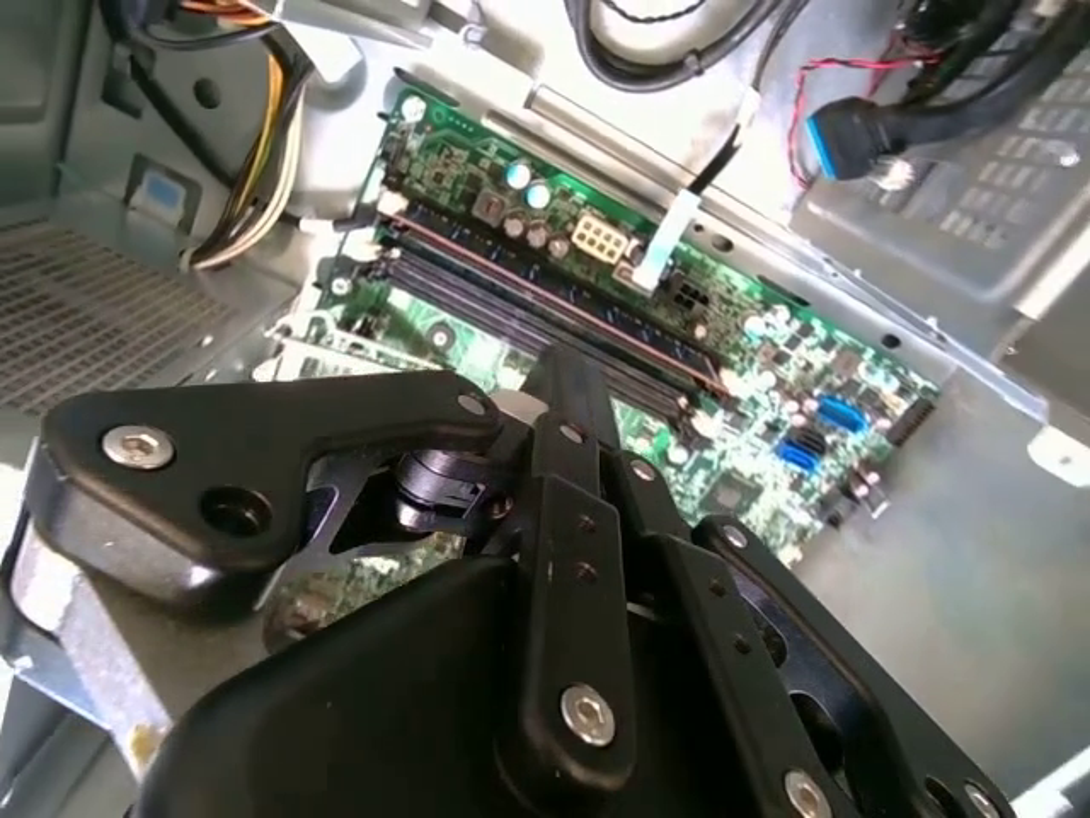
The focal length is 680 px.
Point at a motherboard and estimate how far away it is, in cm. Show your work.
Pixel: (770, 418)
Edges: (366, 233), (881, 472)
Size in pixels = sqrt((881 - 366)^2 + (472 - 233)^2) = 568 px
True size ≈ 23.3 cm
Depth = focal length * true size / size in pixels = 680 * 23.3 / 568 = 27.9 cm
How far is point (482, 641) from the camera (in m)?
0.075
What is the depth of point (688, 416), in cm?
27.4
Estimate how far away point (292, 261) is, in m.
0.272
